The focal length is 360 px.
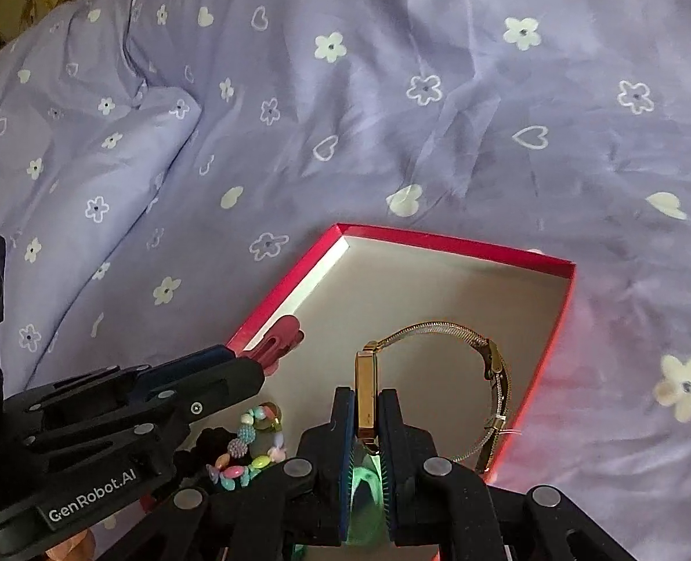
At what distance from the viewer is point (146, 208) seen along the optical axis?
1.925 ft

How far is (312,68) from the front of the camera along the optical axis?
421 millimetres

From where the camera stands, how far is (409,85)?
1.243 feet

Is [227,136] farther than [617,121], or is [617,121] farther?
[227,136]

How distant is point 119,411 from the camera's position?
0.336ft

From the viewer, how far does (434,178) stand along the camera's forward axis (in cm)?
33.3

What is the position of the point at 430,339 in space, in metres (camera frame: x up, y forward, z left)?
(-0.039, 0.227, -0.056)

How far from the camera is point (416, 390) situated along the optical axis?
0.207 meters

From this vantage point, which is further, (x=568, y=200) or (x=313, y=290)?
(x=313, y=290)

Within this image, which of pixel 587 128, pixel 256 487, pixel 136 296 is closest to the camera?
pixel 256 487

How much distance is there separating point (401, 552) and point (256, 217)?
14.38 inches

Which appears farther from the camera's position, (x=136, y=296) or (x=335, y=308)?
(x=136, y=296)

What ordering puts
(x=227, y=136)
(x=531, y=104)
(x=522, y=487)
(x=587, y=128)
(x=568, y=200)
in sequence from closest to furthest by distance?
1. (x=522, y=487)
2. (x=568, y=200)
3. (x=587, y=128)
4. (x=531, y=104)
5. (x=227, y=136)

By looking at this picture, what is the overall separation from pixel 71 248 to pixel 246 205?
33.8 centimetres

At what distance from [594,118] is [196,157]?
0.605 m

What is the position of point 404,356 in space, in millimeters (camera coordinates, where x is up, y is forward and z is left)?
(-50, 228, -38)

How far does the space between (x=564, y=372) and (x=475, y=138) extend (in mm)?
252

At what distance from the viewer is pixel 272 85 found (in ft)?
1.537

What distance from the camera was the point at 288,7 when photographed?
1.250 ft

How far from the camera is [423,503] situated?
0.210ft

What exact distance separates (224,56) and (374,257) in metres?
0.472

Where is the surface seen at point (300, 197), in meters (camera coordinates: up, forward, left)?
(0.095, 0.400, 0.052)

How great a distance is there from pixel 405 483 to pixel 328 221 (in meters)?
0.311
